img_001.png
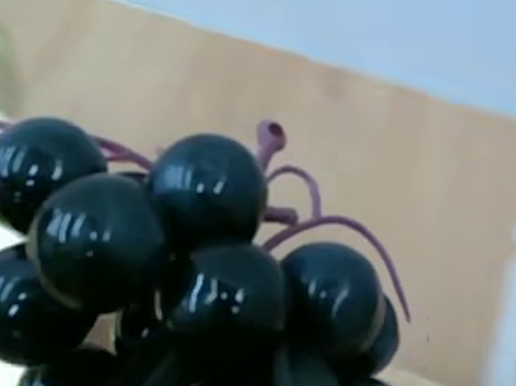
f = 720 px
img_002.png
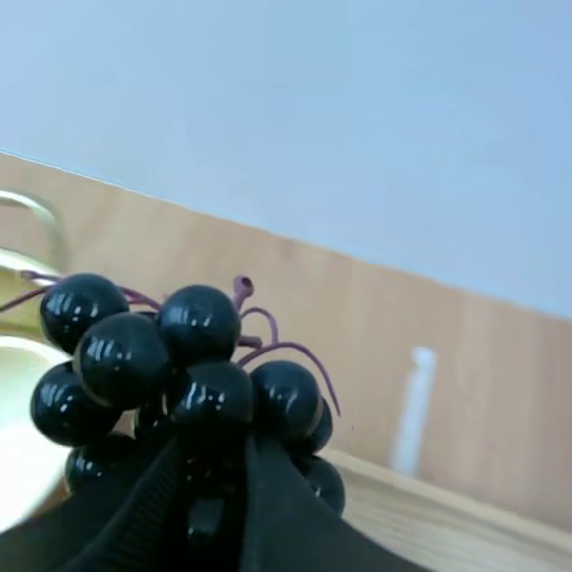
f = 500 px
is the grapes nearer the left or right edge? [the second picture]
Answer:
left
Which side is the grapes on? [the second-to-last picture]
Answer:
left
